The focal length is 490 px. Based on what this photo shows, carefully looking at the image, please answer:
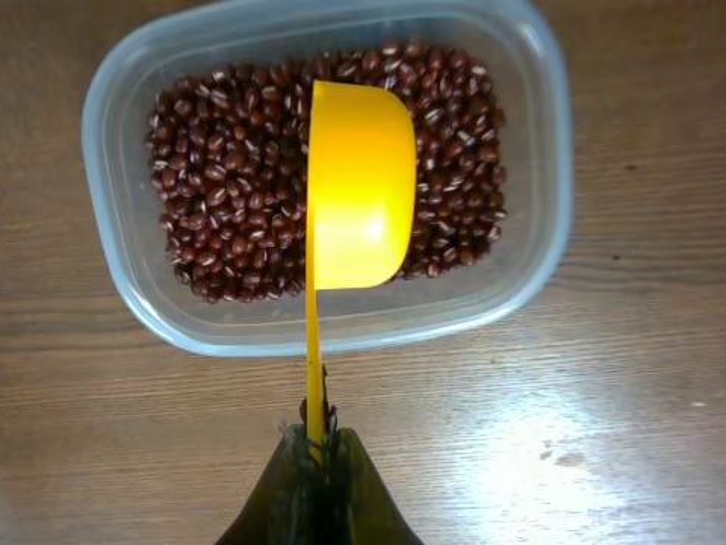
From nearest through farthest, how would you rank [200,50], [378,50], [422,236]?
[200,50] < [378,50] < [422,236]

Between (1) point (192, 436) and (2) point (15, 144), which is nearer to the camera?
(2) point (15, 144)

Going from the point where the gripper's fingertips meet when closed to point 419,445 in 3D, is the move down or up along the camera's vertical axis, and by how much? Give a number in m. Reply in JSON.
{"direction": "down", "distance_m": 0.058}

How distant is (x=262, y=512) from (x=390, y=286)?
0.151 m

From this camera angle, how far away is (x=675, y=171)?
0.240m

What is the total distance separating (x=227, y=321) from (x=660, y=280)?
209 mm

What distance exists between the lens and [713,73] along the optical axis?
23.2cm

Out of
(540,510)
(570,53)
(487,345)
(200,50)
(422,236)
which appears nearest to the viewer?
(200,50)

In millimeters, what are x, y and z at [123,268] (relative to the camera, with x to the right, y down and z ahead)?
(-84, -1, 167)

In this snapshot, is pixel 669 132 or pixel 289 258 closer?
pixel 289 258

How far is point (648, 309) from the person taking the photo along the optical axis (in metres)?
0.254

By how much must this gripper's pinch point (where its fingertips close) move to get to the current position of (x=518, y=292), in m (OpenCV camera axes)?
(0.060, -0.028, 0.079)

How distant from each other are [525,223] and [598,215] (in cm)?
8.2

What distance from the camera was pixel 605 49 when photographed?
0.228 metres

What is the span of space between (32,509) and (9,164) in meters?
0.193

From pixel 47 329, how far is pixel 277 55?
185 millimetres

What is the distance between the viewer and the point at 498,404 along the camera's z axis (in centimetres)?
26.2

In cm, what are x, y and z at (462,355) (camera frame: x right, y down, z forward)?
(5.0, 4.2, 25.5)

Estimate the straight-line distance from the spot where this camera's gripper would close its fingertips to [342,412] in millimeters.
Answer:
170

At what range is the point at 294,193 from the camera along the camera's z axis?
0.193m

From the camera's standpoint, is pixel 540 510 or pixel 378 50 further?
pixel 540 510

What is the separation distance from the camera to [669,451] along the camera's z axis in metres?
0.271

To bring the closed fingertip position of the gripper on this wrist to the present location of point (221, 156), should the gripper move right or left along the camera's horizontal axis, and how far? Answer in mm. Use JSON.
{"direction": "left", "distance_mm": 47}

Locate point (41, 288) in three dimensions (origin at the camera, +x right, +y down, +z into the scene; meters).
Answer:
(-0.165, 0.008, 0.239)

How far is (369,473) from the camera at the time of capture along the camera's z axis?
0.241 feet

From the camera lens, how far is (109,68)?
0.151m

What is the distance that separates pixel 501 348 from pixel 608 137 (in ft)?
0.370
